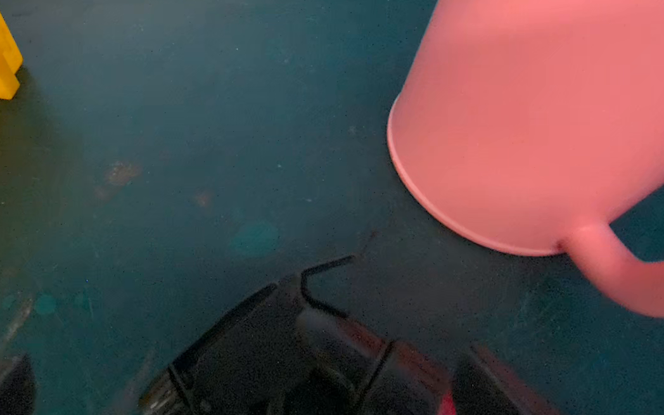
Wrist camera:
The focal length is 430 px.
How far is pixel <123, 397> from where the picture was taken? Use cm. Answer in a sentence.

Looking through the camera, pixel <123, 397> is about 14.7cm away.

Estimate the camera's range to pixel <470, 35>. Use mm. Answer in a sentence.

Pixel <470, 35> is at a depth of 153mm.

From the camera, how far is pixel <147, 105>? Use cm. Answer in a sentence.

Pixel <147, 105> appears at a camera distance of 20.3cm.

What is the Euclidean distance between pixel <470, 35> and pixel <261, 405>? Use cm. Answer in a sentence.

The 3D distance between pixel <470, 35> and pixel <261, 405> comes to 13.1cm.

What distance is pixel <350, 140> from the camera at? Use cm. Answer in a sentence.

From the viewpoint of this photo, pixel <350, 140> is 21.7cm away.

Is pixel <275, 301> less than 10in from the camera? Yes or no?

yes

